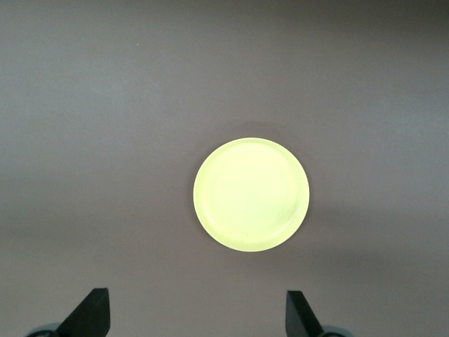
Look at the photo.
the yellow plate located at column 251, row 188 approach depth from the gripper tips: 33.3 centimeters
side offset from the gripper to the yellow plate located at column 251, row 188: right 6.3 centimeters
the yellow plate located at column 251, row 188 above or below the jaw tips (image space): above
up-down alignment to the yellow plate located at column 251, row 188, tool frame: up 2.0 centimeters
